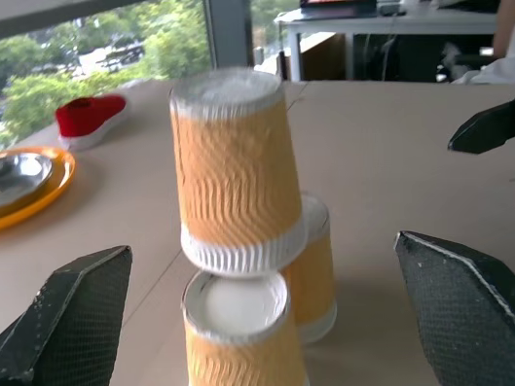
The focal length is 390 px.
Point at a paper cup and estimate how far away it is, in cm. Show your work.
Position in the image: (249, 383)
Endpoints: (188, 363), (301, 355)
Apparent span = √((301 − 188)² + (363 − 355)²) = 113 px
Physical span ≈ 6.0 cm
Depth = focal length × physical span ÷ apparent span = 390 × 6.0 ÷ 113 = 20.7 cm
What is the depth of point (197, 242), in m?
0.181
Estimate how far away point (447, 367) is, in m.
0.079
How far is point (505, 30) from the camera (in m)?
1.026
